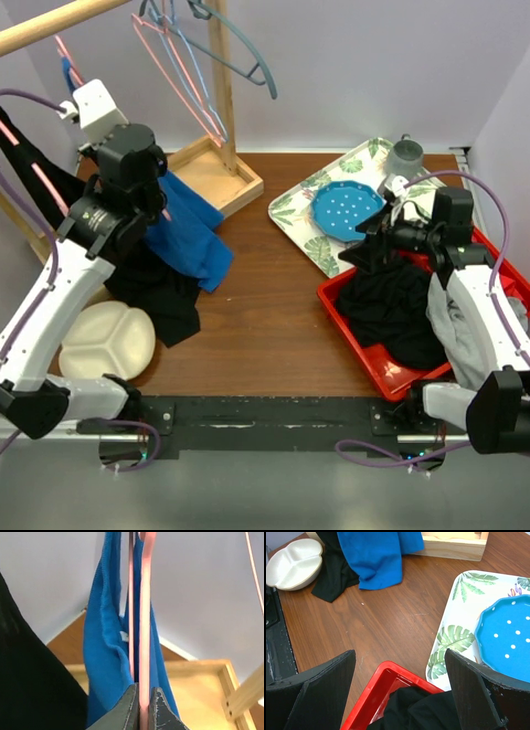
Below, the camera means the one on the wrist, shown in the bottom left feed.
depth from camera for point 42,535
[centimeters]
Its depth is about 52.0 cm.

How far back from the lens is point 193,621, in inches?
Close to 26.1 in.

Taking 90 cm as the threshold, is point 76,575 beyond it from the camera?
No

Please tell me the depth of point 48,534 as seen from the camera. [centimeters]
The camera is 53.3 cm from point 48,534.

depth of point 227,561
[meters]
Its depth is about 0.526 m.

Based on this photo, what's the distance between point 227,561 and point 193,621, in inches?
I'd say 7.2 in.

